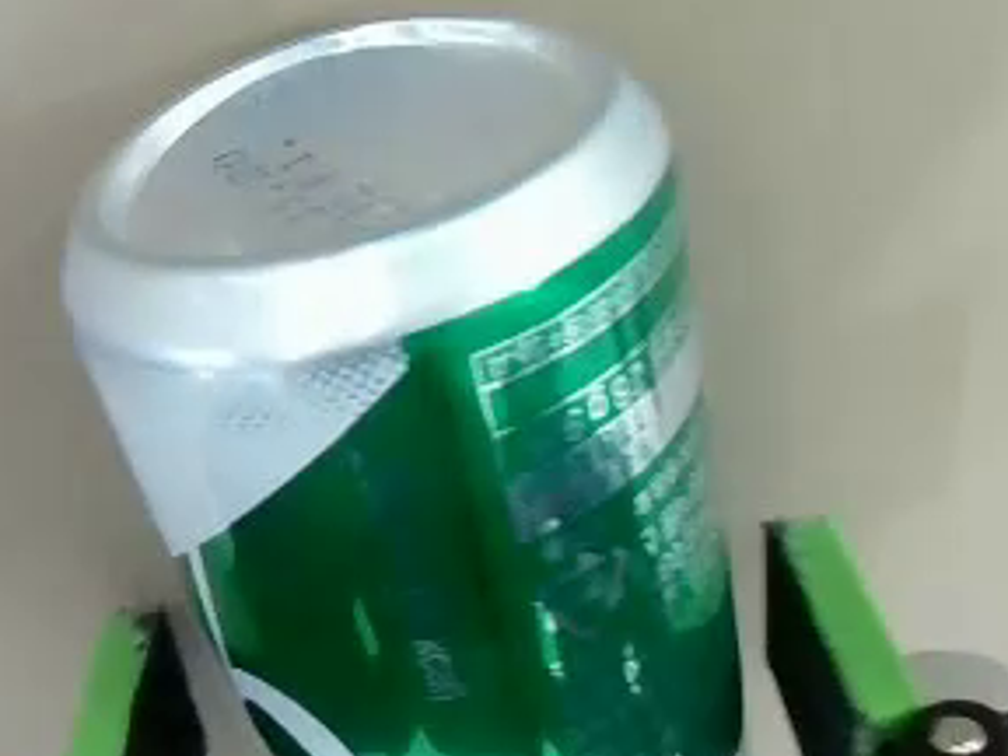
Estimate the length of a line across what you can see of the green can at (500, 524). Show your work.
Physical size ≈ 4.8 cm
Endpoints: (184, 570), (707, 495)
Size in the image = √((707 - 184)² + (570 - 495)²) = 528 px
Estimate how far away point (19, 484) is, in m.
0.127
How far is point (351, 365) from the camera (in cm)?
9.3
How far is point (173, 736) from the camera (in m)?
0.133
